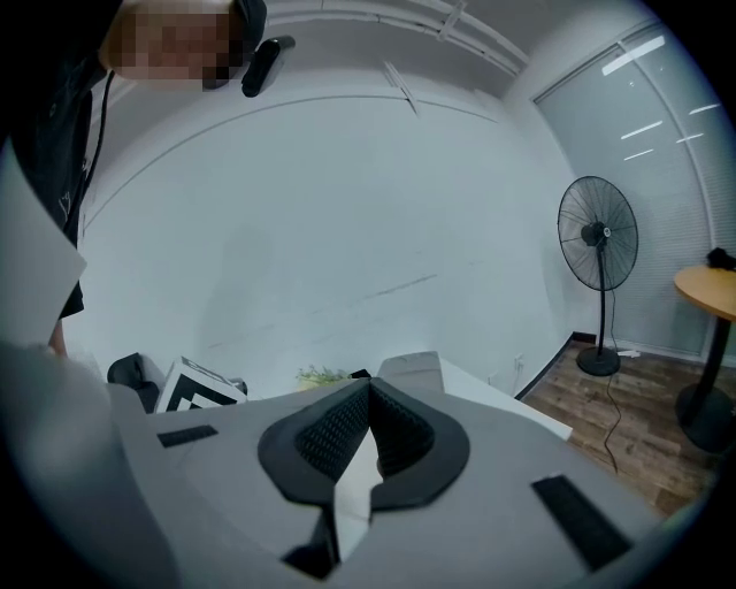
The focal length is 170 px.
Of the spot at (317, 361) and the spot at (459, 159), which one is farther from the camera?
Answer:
spot at (459, 159)
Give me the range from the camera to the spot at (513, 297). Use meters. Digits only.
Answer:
0.876
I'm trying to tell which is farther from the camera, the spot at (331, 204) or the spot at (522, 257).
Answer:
spot at (522, 257)
